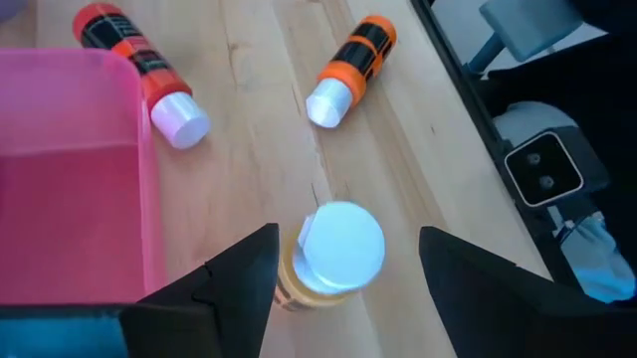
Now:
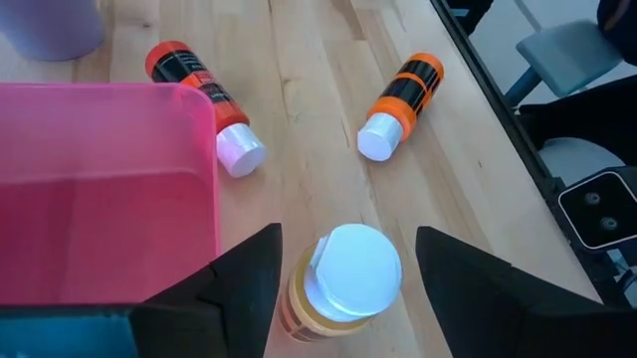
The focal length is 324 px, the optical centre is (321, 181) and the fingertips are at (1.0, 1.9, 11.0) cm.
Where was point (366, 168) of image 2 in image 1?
[317, 135]
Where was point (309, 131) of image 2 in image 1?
[257, 99]
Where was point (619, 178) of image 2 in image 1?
[557, 138]
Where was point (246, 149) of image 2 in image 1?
[187, 119]
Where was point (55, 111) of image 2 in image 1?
out of view
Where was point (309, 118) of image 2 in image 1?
[258, 86]
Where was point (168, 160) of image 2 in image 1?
[101, 134]
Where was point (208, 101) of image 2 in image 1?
[132, 69]
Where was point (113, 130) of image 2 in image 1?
[37, 102]
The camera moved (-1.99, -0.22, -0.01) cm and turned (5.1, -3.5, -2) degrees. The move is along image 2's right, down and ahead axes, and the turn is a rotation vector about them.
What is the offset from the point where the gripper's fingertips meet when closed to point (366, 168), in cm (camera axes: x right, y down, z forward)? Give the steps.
Same point in image 1: (317, 135)
Lens distortion: small
Without the rotation = (317, 135) rotated by (-5.1, 3.5, 2) degrees = (338, 164)
Shift in x = 338 - 366 = -28 px
Pixels from centre = 338 - 321 = 17 px
Depth = (focal length * move right - pixels from centre * move ahead) / shift = (324 * (-1.99) - 17 * (-0.01)) / (-28) = (-644.76 - (-0.17)) / (-28) = -644.59 / (-28) = 23.0 cm
Right of the camera = (x - centre x) * depth / focal length = (366 - 321) * 23.0 / 324 = 3.2 cm
Down from the camera = (y - centre y) * depth / focal length = (168 - 181) * 23.0 / 324 = -0.9 cm
From the fingertips = (right, down, depth) - fingertips = (3.2, -0.9, 23.0) - (1.0, 1.9, 11.0) = (2.2, -2.8, 12.0) cm
Between the fingers? no
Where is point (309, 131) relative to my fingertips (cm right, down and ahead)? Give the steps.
Same point in image 1: (257, 99)
Lens distortion: small
Without the rotation = (257, 99) rotated by (-5.1, 3.5, 2) degrees = (281, 128)
Shift in x = 281 - 309 = -28 px
Pixels from centre = 281 - 321 = -40 px
Depth = (focal length * move right - pixels from centre * move ahead) / shift = (324 * (-1.99) - (-40) * (-0.01)) / (-28) = (-644.76 - 0.4) / (-28) = -645.16 / (-28) = 23.0 cm
Right of the camera = (x - centre x) * depth / focal length = (309 - 321) * 23.0 / 324 = -0.9 cm
Down from the camera = (y - centre y) * depth / focal length = (131 - 181) * 23.0 / 324 = -3.5 cm
From the fingertips = (right, down, depth) - fingertips = (-0.9, -3.5, 23.0) - (1.0, 1.9, 11.0) = (-1.9, -5.4, 12.0) cm
Between the fingers? no
